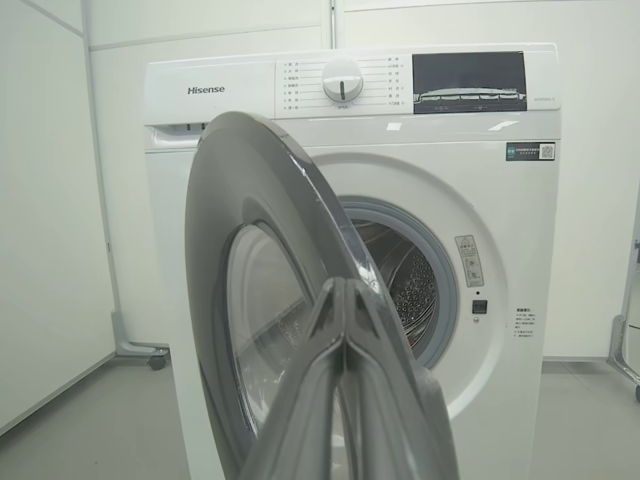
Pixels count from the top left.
> What's the as-the-crow-flies distance from the point at (91, 136) to the point at (20, 105) (inches)? Write numbers in words.
Ten inches.
> What's the as-the-crow-flies distance from the point at (603, 243) to the point at (111, 246) (inches)? Write numbers in words.
Sixty-six inches.
> What's the as-the-crow-flies distance from the point at (39, 282) to the point at (562, 17) (inches)? Write numbers in words.
Sixty-five inches.
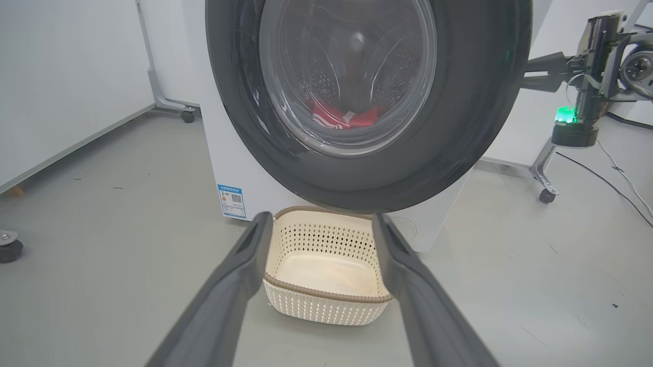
> What's the as-the-crow-flies distance from the point at (398, 116) to the point at (168, 61) (inches)? Write numbers in words.
Forty-six inches.
> What's the as-the-crow-flies distance from the point at (142, 89) to the point at (136, 109) (inches)? Write numbers in words.
Four inches.
> What's the as-the-crow-flies distance from the point at (233, 222) to the point at (218, 64) (inches)? Write numbers in words.
Seventeen inches.
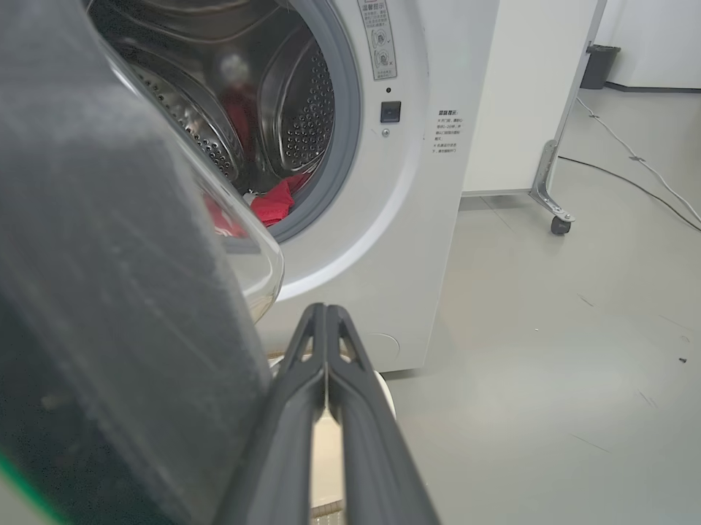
> What's the as-the-crow-flies distance from the point at (668, 119) to the point at (613, 349) (inches)? Write numbers in words.
Eighty-nine inches.
> What's the as-the-crow-flies distance from the point at (549, 364) to the point at (677, 113) (inches)? Write numbers in words.
One hundred two inches.
> What's the as-the-crow-flies distance from the point at (486, 424) to the point at (621, 69) (inches)? Write numbers in words.
One hundred twenty inches.
